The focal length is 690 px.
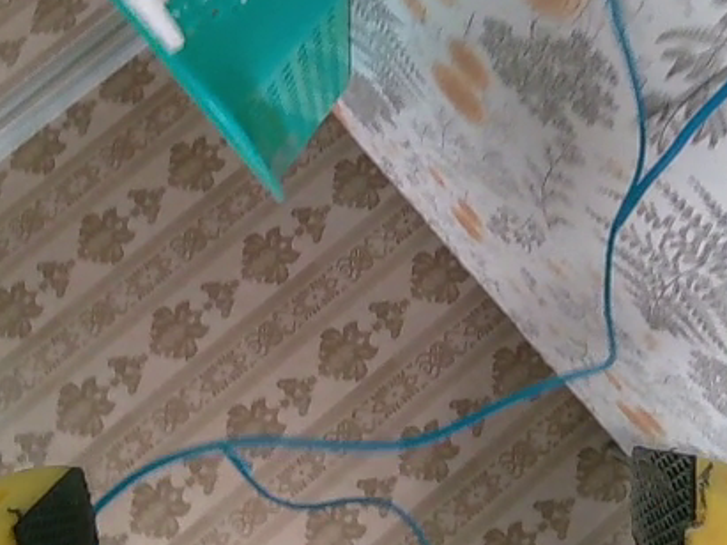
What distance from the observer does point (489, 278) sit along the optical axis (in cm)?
65.1

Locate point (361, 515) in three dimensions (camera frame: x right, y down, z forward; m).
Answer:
(-0.002, 0.266, 0.774)

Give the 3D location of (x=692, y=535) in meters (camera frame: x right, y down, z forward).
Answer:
(0.039, 0.031, 0.083)

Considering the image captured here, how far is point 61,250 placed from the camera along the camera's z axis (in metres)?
0.80

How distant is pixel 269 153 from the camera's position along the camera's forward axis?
44.6 centimetres

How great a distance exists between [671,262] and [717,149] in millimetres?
94

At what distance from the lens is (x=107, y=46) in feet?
2.61

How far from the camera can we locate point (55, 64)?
0.79 m

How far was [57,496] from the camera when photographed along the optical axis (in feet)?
0.28

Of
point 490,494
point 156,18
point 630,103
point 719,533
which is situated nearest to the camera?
point 719,533

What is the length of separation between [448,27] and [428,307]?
50.8 cm

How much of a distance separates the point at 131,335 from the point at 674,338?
2.011ft

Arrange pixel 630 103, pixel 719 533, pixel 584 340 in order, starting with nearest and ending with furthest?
pixel 719 533 → pixel 630 103 → pixel 584 340

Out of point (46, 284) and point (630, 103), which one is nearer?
point (630, 103)

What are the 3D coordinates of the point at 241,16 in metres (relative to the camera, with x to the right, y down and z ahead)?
(-0.061, -0.127, 0.335)

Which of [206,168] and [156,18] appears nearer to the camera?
[156,18]

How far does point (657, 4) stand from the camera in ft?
0.59

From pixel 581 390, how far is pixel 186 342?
16.91 inches

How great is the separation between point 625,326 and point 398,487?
0.44 meters

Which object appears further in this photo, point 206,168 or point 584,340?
point 206,168

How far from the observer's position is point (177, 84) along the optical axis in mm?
819

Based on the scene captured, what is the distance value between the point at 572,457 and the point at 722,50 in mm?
670

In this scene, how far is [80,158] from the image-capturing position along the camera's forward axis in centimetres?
81.3
